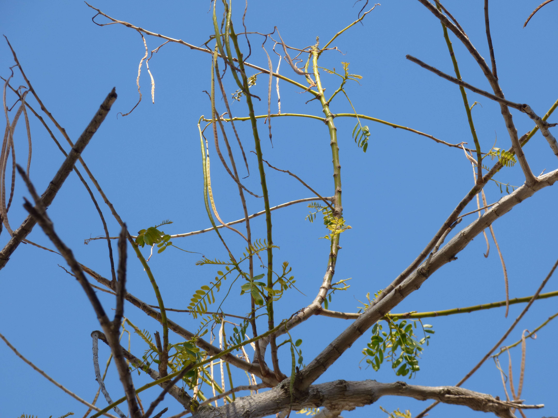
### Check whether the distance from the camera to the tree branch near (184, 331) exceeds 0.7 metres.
yes

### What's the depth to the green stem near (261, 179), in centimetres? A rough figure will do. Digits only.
119

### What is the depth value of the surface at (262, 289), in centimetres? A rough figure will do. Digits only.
135

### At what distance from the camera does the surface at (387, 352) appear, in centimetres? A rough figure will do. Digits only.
164

